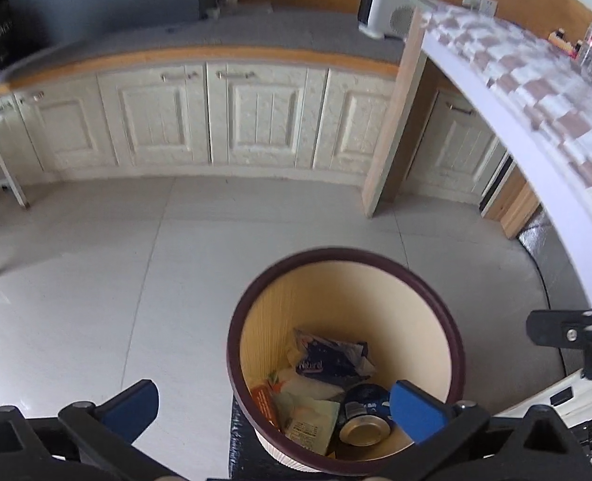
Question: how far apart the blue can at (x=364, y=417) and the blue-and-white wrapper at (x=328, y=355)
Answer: About 0.114 meters.

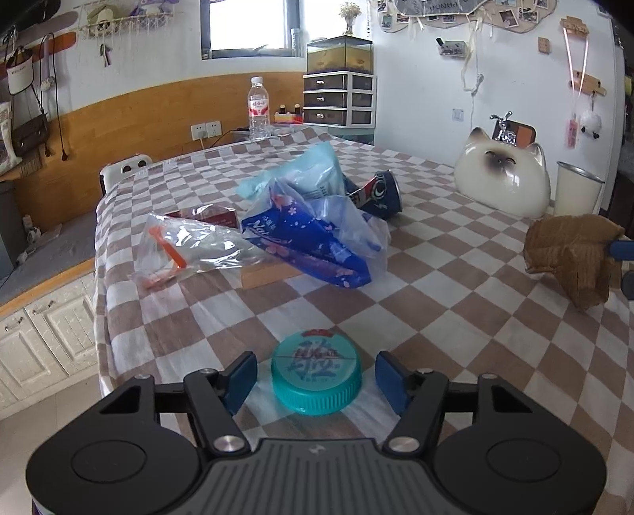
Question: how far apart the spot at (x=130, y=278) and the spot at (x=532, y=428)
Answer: About 0.305 meters.

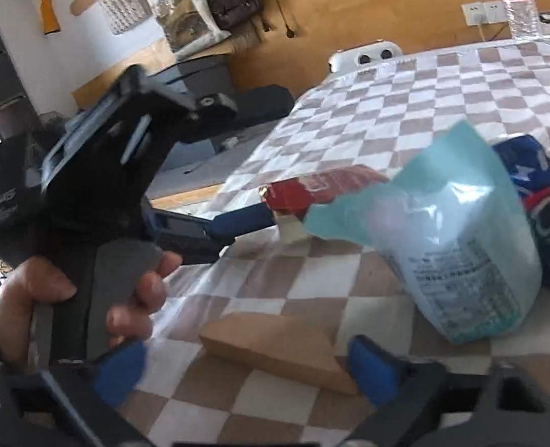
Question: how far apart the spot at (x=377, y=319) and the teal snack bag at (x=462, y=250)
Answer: About 0.075 meters.

